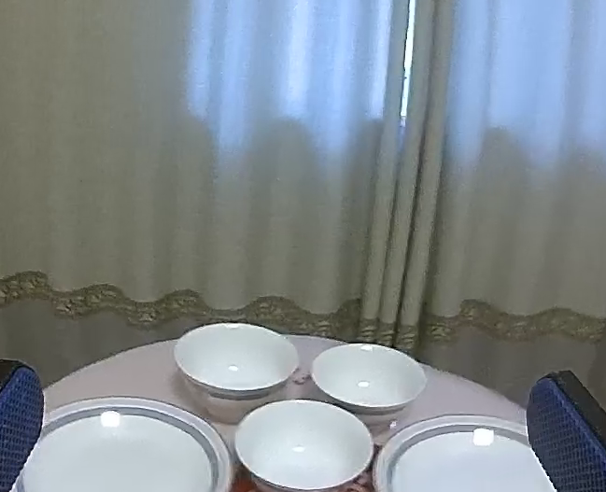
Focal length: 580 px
**Question:** Depth reading at the surface at (116, 205)?
a) 131.7 cm
b) 87.8 cm
c) 58.5 cm
**Answer:** a)

**Question:** The surface at (526, 251) — depth?
a) 130.8 cm
b) 189.2 cm
**Answer:** a)

**Question:** The surface at (459, 292) and the surface at (165, 488): which of them is farther from the lens?
a) the surface at (459, 292)
b) the surface at (165, 488)
**Answer:** a)

**Question:** Compared with the surface at (138, 438), is the surface at (56, 483) closer to the camera?
a) No
b) Yes
**Answer:** b)

**Question:** what depth is the surface at (274, 391) at
a) 114.5 cm
b) 57.6 cm
c) 29.0 cm
**Answer:** b)

